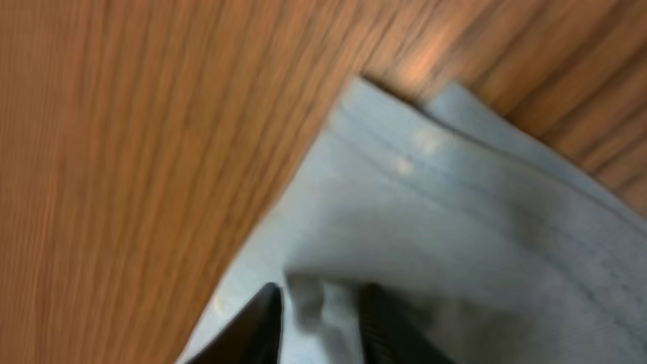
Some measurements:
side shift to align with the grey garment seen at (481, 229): right: 41 mm
